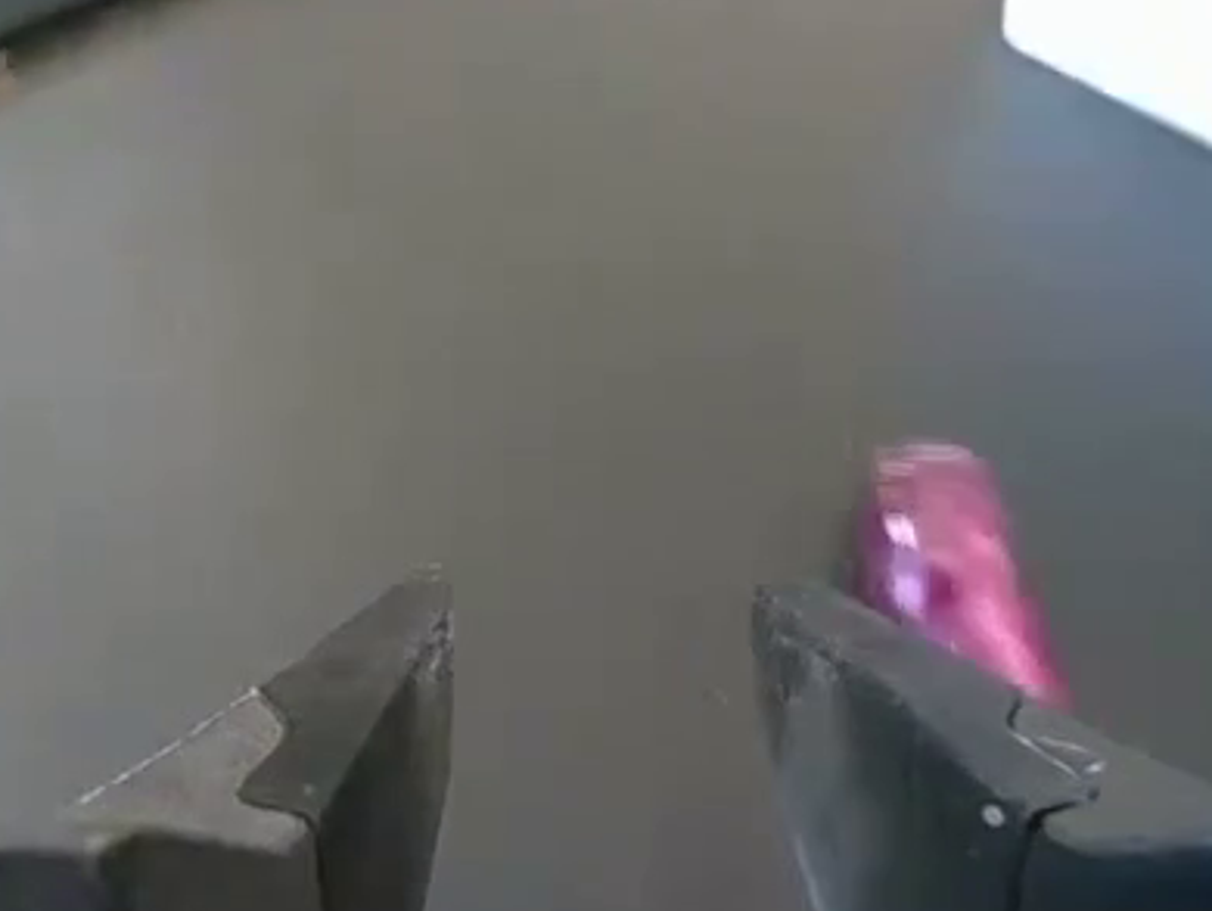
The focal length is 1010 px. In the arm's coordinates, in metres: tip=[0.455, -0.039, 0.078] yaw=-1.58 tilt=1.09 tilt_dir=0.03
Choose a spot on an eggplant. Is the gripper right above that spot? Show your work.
Eggplant: at (946, 564)
Going straight down, the gripper lands at: (616, 881)
Gap right in the picture: about 0.061 m
Gap up in the picture: about 0.042 m
Picture right, in the arm's axes = (cos(yaw), sin(yaw)) = (cos(-1.58), sin(-1.58)) = (-0.009, -1.000)
Picture up, in the arm's axes = (-sin(yaw), cos(yaw)) = (1.000, -0.009)
Move = gap right * picture right + gap up * picture up = 0.061 * (-0.009, -1.000) + 0.042 * (1.000, -0.009) = (0.041, -0.061) m
New position = tip + move = (0.455, -0.039) + (0.041, -0.061) = (0.496, -0.100) m
Distance to move = sqrt(0.041^2 + (-0.061)^2) = 0.073 m
Lined up (within 0.02 m)? 0.073 >= 0.02, so no
